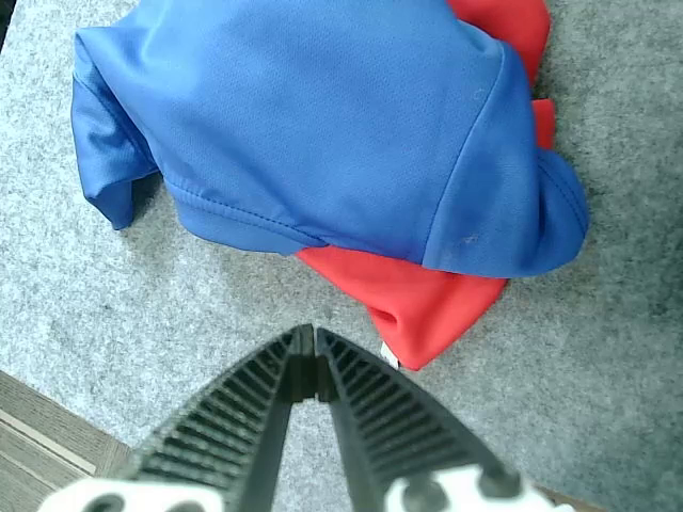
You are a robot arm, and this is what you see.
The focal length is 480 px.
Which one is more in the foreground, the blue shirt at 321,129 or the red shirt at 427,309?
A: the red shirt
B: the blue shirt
B

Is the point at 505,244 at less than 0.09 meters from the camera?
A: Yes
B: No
B

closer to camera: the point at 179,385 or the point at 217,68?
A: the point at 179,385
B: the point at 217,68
B

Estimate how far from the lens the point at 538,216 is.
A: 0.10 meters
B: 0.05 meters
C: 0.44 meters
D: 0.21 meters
D

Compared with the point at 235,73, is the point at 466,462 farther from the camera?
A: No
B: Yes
A

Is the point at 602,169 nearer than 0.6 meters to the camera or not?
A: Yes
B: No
A

